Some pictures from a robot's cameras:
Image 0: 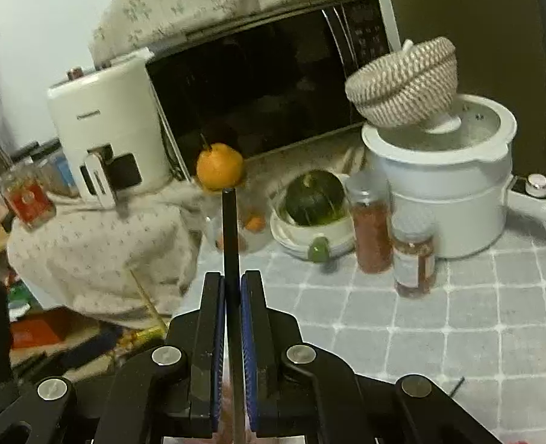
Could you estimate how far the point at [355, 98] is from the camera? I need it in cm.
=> The distance between the camera and the point at [355, 98] comes out to 49.0 centimeters.
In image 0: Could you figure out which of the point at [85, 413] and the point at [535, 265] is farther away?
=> Of the pair the point at [85, 413] and the point at [535, 265], the one farther out is the point at [535, 265].
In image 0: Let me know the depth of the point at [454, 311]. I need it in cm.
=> The range from the camera to the point at [454, 311] is 43.7 centimeters.
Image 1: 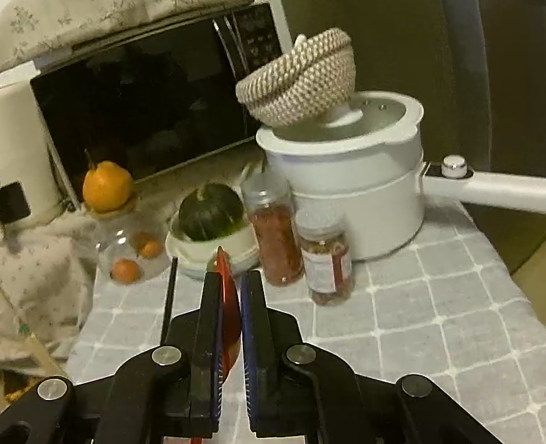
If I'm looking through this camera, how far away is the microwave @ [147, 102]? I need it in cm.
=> The distance between the lens and the microwave @ [147, 102] is 56.8 centimeters.
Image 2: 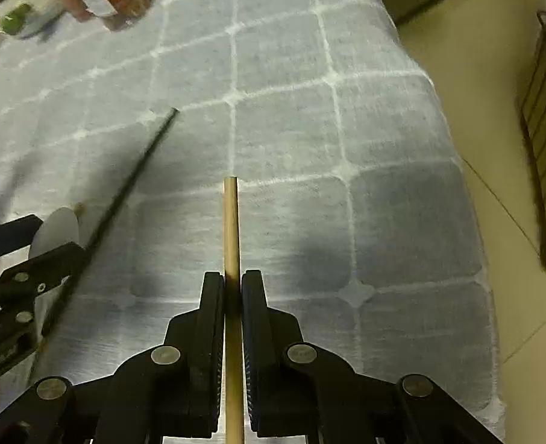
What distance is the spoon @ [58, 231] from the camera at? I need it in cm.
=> The camera is separated from the spoon @ [58, 231] by 18.5 centimeters.
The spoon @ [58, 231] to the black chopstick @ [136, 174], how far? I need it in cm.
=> The vector from the spoon @ [58, 231] to the black chopstick @ [136, 174] has a length of 8.1 centimeters.
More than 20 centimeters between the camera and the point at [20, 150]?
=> Yes.
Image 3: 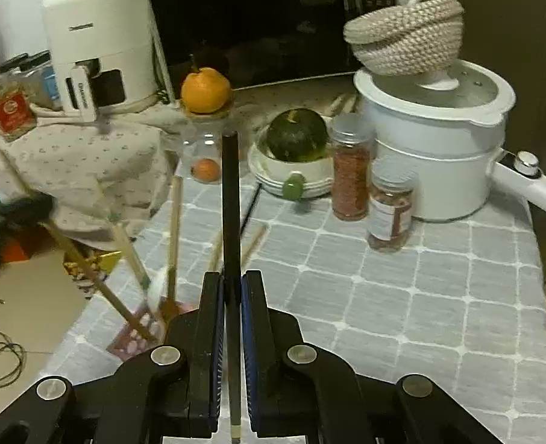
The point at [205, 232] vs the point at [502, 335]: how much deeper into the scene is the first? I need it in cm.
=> With the point at [502, 335] set to zero depth, the point at [205, 232] sits at 19.1 centimeters.
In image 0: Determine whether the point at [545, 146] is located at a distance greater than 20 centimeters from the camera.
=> Yes.
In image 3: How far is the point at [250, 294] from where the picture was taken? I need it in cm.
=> The distance between the lens and the point at [250, 294] is 10.6 centimeters.
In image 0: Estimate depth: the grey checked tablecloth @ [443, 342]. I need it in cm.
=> Seen from the camera, the grey checked tablecloth @ [443, 342] lies at a depth of 40.8 centimeters.
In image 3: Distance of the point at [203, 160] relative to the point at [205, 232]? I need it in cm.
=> The 3D distance between the point at [205, 232] and the point at [203, 160] comes to 15.2 centimeters.
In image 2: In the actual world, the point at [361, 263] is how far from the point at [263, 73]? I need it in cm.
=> The distance of the point at [361, 263] from the point at [263, 73] is about 14.9 centimeters.
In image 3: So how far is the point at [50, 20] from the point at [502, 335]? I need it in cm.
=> The point at [502, 335] lies at a distance from the point at [50, 20] of about 90.3 centimeters.
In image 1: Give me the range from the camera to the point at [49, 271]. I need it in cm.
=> The point at [49, 271] appears at a camera distance of 59.2 centimeters.
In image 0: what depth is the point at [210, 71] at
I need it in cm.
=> The scene depth at the point at [210, 71] is 59.4 centimeters.
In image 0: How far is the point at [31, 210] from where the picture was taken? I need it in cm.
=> From where the picture was taken, the point at [31, 210] is about 73.6 centimeters away.
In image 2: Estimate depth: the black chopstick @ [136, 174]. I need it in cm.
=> Looking through the camera, the black chopstick @ [136, 174] is about 25.1 centimeters away.
